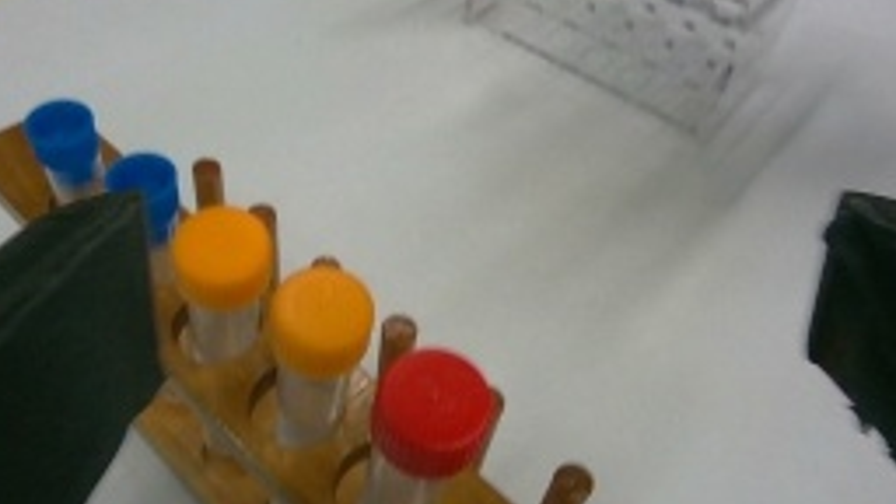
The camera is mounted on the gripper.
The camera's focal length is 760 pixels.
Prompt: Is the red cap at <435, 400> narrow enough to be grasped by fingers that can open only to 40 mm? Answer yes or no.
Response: Yes

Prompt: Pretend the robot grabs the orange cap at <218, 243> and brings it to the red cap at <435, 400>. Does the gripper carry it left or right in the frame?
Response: Right

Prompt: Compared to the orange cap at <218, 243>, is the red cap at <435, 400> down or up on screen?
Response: Down

